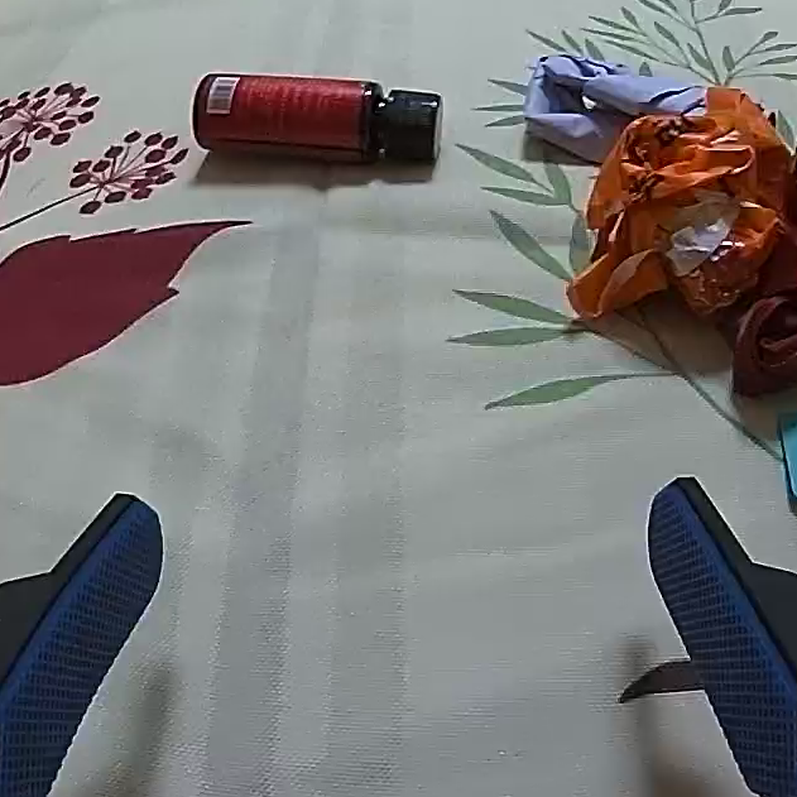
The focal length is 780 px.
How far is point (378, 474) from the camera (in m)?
0.151
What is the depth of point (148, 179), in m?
0.228
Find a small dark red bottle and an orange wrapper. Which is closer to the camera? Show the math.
Small dark red bottle: at (331, 120), depth ≈ 21.0 cm
Orange wrapper: at (690, 195), depth ≈ 15.5 cm
Compare the depths: 15.5 < 21.0
Closer to the camera: orange wrapper
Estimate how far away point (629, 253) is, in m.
0.166
